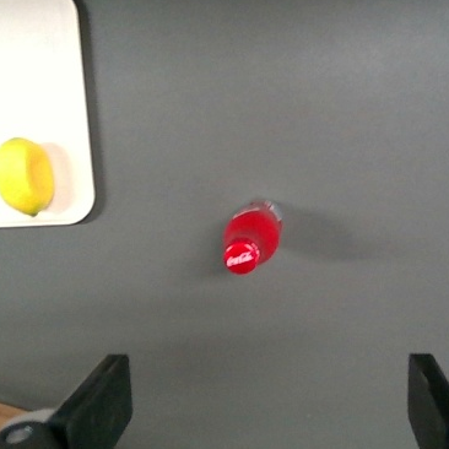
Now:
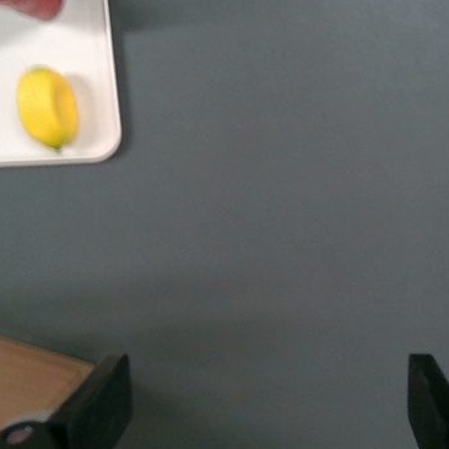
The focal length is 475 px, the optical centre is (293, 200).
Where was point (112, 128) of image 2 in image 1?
[85, 192]
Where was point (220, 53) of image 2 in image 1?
[189, 123]
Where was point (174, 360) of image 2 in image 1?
[145, 417]
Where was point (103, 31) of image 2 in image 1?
[79, 103]
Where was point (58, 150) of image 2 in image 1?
[33, 215]
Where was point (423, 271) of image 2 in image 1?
[388, 330]
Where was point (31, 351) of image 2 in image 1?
[3, 410]
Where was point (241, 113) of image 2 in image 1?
[209, 179]
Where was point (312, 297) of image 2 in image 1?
[279, 355]
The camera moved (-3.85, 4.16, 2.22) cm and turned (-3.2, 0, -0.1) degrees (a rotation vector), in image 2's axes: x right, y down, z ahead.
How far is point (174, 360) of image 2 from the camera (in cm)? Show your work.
Match in image 1: (145, 417)
Lens distortion: small
Corrected for the turn = (145, 417) rotated by (3.2, 0, 0.1) degrees = (148, 385)
Parallax in x = 148 - 174 = -26 px
Pixels from centre = 148 - 293 = -145 px
Depth = (focal length * move right - pixels from centre * move ahead) / parallax = (475 * (-3.85) - (-145) * 2.22) / (-26) = (-1828.75 - (-321.9)) / (-26) = -1506.85 / (-26) = 58.0 cm
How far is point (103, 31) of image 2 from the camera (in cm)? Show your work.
Match in image 1: (79, 103)
Lens distortion: small
Corrected for the turn = (79, 103) rotated by (3.2, 0, 0.1) degrees = (76, 75)
Parallax in y = 75 - 31 = 44 px
Pixels from centre = 75 - 200 = -125 px
Depth = (focal length * move down - pixels from centre * move ahead) / parallax = (475 * 4.16 - (-125) * 2.22) / 44 = (1976 - (-277.5)) / 44 = 2253.5 / 44 = 51.2 cm
